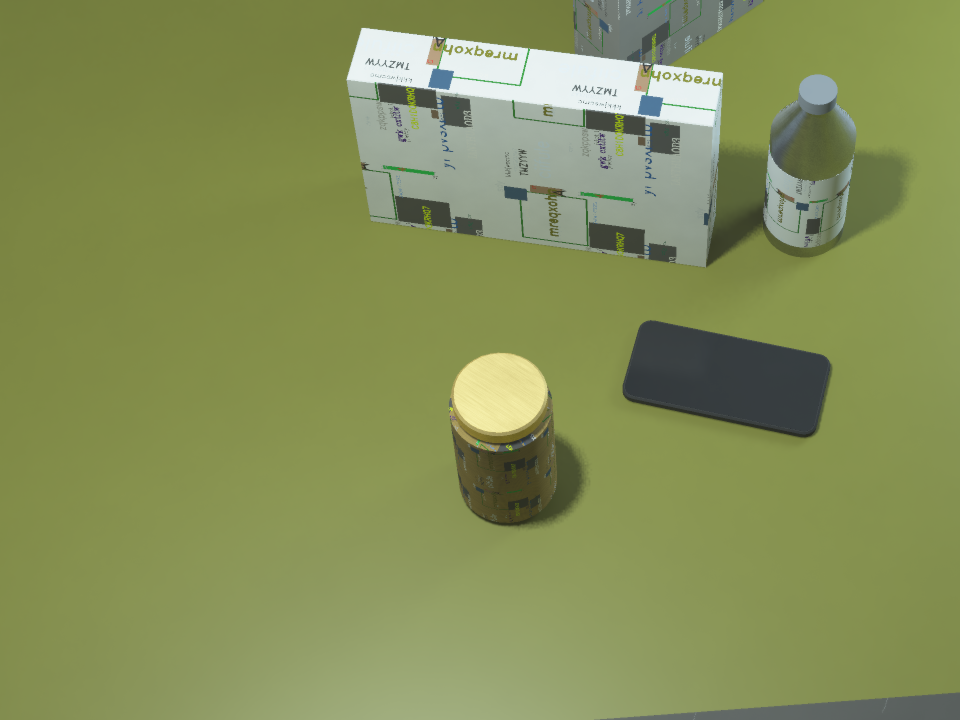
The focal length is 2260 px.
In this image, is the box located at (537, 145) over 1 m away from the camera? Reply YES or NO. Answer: YES
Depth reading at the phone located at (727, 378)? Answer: about 1.8 m
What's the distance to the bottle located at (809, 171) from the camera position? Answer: about 1.8 m
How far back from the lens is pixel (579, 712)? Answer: about 1.7 m
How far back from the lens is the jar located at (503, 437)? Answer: about 1.7 m
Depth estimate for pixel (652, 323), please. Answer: about 1.9 m
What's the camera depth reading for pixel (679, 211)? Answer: about 1.8 m
